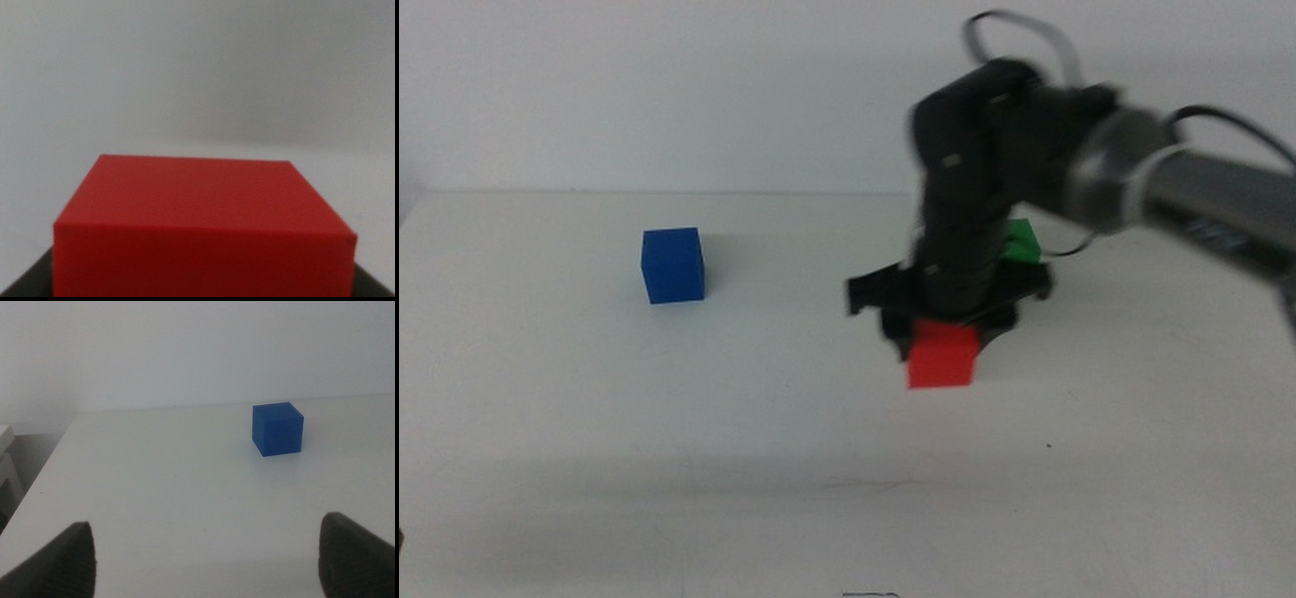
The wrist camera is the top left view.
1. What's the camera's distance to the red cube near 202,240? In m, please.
0.089
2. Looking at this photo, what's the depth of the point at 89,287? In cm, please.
8.9
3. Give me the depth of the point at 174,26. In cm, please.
17.2
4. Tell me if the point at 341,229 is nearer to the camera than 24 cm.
yep
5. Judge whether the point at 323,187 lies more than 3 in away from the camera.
yep
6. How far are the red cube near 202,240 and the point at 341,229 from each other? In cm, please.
3.6
